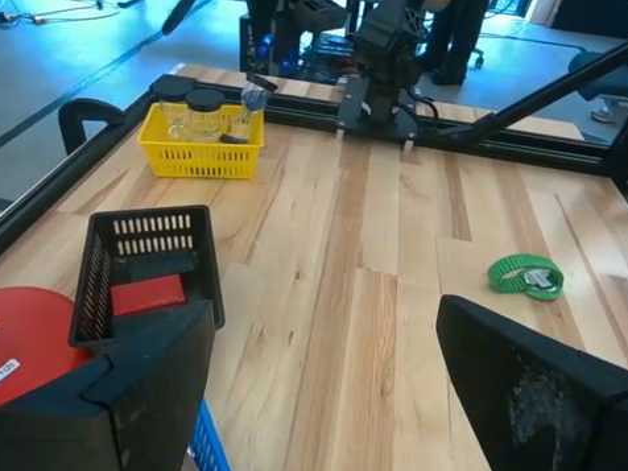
depth reading for the spot at (19,100): 2.45 meters
the spot at (276,267) → the spot at (206,103) length: 0.22 meters
depth to the spot at (256,227): 0.49 meters
